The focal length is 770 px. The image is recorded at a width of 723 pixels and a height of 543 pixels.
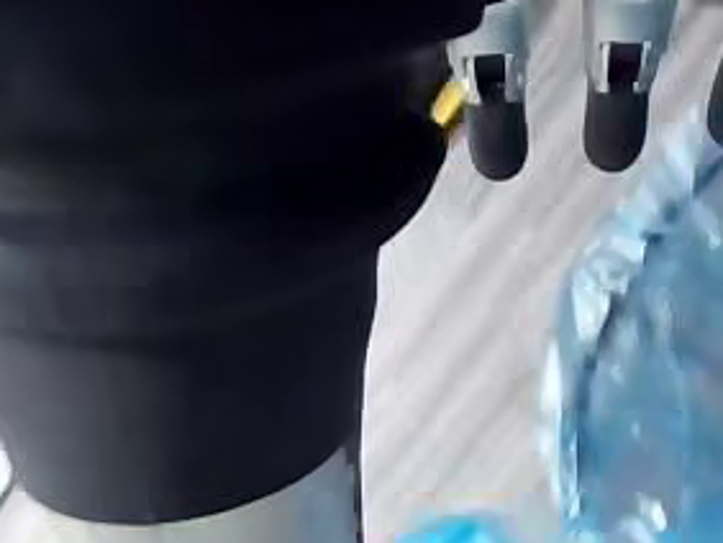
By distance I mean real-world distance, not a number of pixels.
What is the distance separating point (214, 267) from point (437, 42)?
24 millimetres

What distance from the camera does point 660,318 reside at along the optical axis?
10.35 inches

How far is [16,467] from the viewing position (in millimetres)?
76

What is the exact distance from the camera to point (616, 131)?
17.1cm

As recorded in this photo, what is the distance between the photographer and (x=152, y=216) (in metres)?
0.056

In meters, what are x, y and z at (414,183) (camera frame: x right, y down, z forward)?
(0.005, -0.007, 0.066)

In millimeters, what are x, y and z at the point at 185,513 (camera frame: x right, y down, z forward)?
(-16, 23, 76)

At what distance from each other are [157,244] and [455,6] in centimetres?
2.8

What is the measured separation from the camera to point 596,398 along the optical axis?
26.7 cm

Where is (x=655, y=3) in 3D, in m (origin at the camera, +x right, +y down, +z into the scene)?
(0.054, -0.049, 0.137)

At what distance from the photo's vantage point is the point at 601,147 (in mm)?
176

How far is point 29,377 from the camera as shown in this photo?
0.066 metres

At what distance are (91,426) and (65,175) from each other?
0.081 feet

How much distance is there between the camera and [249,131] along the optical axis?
0.177 ft

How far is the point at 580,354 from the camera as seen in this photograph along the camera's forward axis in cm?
26.8
